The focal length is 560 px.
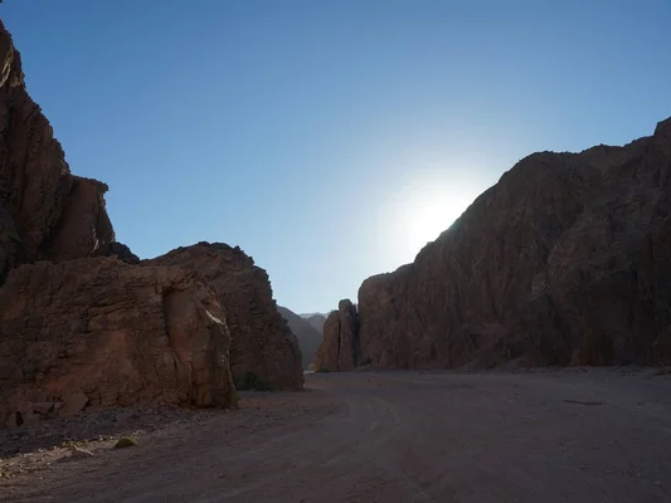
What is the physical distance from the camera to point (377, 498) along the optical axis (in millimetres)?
5448

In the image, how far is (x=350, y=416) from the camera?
42.4 ft

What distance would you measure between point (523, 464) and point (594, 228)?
129 feet

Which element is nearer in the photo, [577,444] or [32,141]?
[577,444]

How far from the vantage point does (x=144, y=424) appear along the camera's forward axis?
477 inches

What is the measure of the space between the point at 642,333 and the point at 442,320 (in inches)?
1050

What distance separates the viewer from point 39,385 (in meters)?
14.6

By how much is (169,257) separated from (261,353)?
821 centimetres

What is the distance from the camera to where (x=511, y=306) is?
168ft

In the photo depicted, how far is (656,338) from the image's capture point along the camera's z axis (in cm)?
3050

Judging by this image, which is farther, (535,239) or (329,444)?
(535,239)

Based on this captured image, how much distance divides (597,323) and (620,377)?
15414 millimetres

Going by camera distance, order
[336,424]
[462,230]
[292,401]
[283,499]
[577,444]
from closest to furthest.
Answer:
[283,499]
[577,444]
[336,424]
[292,401]
[462,230]

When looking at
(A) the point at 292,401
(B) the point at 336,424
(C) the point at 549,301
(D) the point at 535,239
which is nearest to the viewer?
(B) the point at 336,424

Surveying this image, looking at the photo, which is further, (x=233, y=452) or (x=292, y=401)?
(x=292, y=401)

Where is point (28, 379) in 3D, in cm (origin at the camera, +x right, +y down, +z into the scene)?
(-799, 333, 1475)

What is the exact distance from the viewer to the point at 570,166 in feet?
169

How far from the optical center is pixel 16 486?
6.52 m

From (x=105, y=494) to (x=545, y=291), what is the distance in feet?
140

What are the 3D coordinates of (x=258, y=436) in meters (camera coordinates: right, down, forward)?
(-1.36, 3.31, 9.98)

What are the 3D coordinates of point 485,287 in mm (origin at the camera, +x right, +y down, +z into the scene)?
(14921, 3572, 55191)

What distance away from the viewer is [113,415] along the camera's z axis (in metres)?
13.0

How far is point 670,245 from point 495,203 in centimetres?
2453
